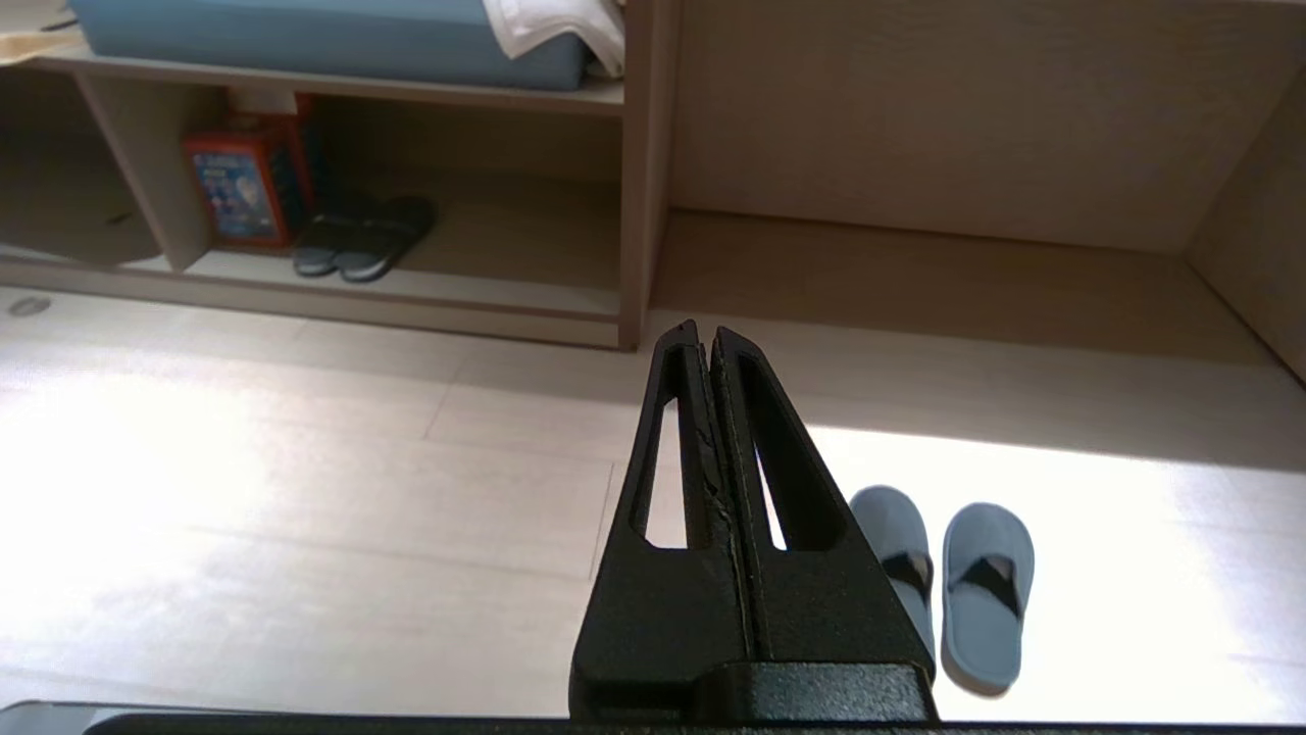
> How much jaw opening does the slipper at pixel (x=986, y=542) require?
9.9cm
> what depth is the slipper at pixel (x=986, y=542) at
83.0cm
